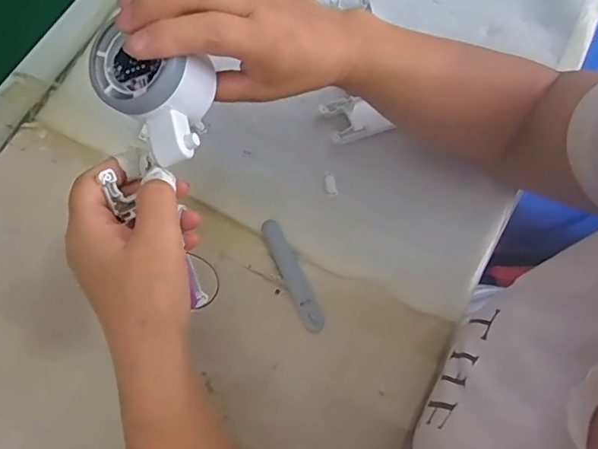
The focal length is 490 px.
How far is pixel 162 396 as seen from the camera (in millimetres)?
250

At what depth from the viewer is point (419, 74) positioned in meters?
0.355

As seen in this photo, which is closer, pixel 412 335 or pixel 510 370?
pixel 510 370

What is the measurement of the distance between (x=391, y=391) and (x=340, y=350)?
4.8cm

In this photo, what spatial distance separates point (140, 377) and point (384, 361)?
197 mm

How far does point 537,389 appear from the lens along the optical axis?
0.262 metres

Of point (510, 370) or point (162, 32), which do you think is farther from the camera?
point (510, 370)

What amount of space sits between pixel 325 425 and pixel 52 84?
0.371 metres

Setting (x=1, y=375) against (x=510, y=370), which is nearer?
(x=510, y=370)

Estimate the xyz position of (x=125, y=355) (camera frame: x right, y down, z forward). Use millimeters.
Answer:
(-91, 68, 251)

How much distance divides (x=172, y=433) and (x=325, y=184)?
0.787 ft

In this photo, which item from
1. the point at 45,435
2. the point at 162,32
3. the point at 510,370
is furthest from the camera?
the point at 45,435

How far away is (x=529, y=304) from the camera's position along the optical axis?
0.298 meters

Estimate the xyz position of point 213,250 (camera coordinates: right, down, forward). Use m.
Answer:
(-0.070, 0.021, 0.395)

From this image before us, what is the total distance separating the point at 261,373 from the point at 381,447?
4.07 inches

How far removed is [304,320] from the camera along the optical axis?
15.12 inches

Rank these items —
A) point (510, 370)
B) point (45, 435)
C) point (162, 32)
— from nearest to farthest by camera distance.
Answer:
1. point (162, 32)
2. point (510, 370)
3. point (45, 435)

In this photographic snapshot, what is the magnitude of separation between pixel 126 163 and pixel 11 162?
0.600 ft

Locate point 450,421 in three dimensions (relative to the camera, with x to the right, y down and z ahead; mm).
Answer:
(85, 111, 281)

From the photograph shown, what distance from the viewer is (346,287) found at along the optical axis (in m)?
0.392

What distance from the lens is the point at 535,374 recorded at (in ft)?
0.883

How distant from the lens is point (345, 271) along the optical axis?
39.6cm

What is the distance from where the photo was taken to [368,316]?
0.386m
